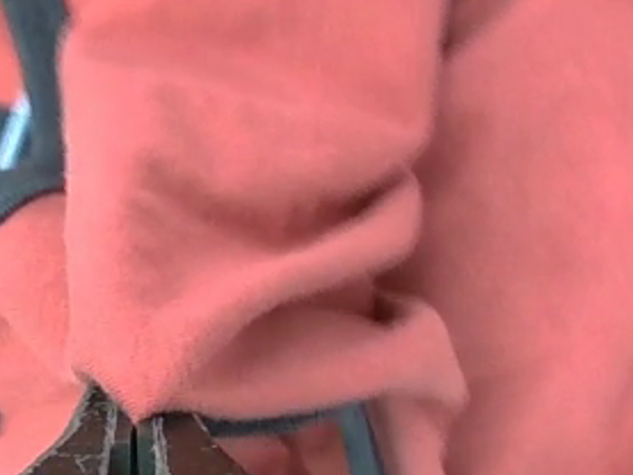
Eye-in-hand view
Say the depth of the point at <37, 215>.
Approx. 0.156 m.
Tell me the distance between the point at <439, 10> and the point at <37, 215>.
Approx. 0.096 m.
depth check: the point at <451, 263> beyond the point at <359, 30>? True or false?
True.
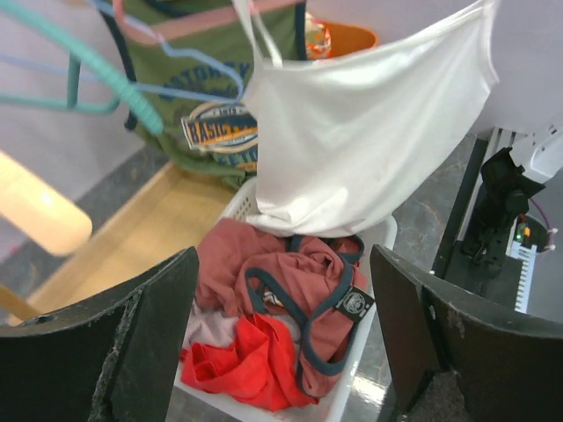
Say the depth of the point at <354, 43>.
Approx. 0.855 m.
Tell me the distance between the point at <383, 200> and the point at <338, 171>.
Approx. 0.068 m.
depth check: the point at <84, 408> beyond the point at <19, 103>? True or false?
False.
